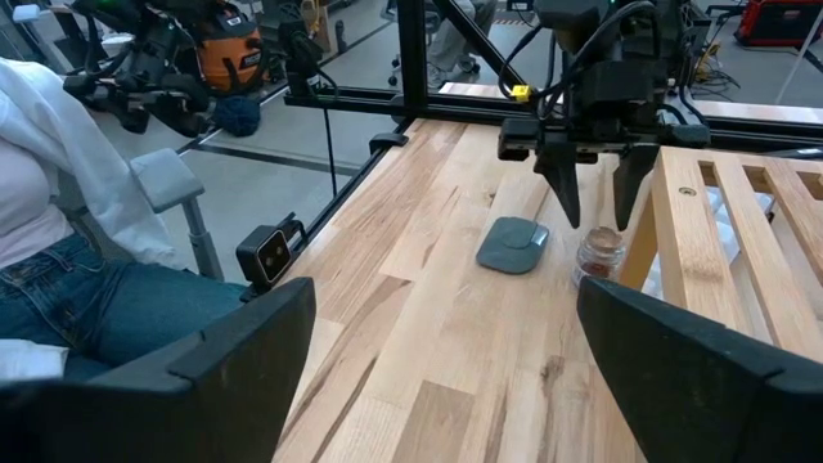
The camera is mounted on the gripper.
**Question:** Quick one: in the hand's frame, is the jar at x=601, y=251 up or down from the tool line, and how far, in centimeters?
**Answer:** It's 10.3 centimeters down in the gripper's frame.

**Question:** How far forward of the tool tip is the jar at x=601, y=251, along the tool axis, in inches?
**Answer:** 10.6 inches forward.

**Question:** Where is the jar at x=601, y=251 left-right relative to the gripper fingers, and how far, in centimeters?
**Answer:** Around 17.1 centimeters right.

